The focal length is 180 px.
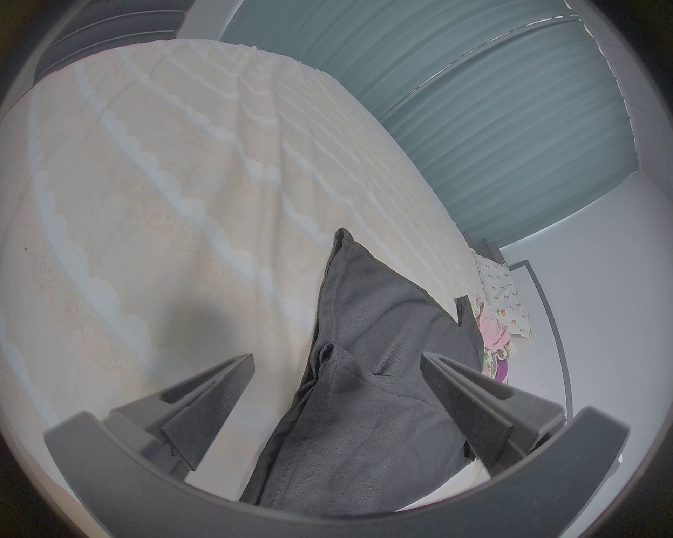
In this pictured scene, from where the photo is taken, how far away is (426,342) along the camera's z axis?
234mm

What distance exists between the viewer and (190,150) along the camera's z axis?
0.109 meters

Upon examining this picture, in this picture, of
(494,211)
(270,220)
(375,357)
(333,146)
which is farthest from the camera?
(494,211)

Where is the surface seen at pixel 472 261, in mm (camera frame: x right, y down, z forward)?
(974, -58, 1114)

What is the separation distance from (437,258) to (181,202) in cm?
50.4

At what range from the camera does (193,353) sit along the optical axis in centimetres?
7.7

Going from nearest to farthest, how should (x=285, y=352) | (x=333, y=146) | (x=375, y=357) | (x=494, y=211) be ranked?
(x=285, y=352) < (x=375, y=357) < (x=333, y=146) < (x=494, y=211)

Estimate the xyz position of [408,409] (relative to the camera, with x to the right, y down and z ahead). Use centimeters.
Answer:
(7.6, 14.9, 15.5)

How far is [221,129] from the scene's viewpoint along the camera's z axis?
0.135 meters

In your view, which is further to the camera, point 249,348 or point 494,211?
point 494,211

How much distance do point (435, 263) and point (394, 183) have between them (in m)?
0.238

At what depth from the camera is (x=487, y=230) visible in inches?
58.03

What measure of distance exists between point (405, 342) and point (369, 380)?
0.271 ft

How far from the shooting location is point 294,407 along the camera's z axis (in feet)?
0.314

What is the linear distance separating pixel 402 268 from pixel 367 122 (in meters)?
0.707

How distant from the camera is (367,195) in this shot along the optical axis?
0.292m

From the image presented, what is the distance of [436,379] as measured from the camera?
0.234 ft

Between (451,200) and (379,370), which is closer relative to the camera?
(379,370)

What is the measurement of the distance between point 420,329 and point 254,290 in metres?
0.223

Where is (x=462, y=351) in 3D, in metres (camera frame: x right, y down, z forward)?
(0.290, 0.189, 0.342)

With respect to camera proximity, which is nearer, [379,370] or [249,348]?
[249,348]

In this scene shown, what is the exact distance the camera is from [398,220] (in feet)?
1.128
